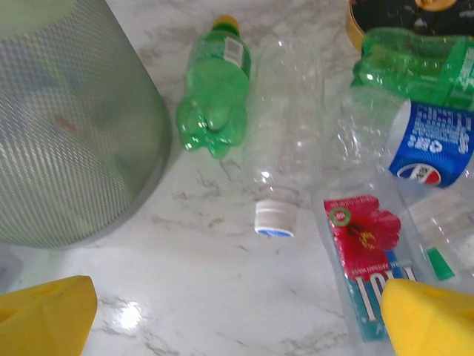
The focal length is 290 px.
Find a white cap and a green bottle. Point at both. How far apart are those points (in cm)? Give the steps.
White cap: pixel (275, 216), depth: about 20.4 cm
Green bottle: pixel (211, 115), depth: about 23.2 cm
Gap in the image plane: about 9.1 cm
Depth gap = 23.2 - 20.4 = 2.8 cm
Distance = sqrt(gap in the image plane^2 + depth gap^2) = sqrt(9.1^2 + 2.8^2) = 9.5 cm
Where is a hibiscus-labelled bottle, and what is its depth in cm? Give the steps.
Location: (366, 226)
Edges: (333, 265), (419, 239)
Size in pixels = sqrt((419 - 333)^2 + (265 - 239)^2) = 90 px
Real size: about 5.4 cm
Distance = focal length * real size / size in pixels = 290 * 5.4 / 90 = 17.4 cm
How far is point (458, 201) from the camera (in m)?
0.185
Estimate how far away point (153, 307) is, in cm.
24.0
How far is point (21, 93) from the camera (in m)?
0.149
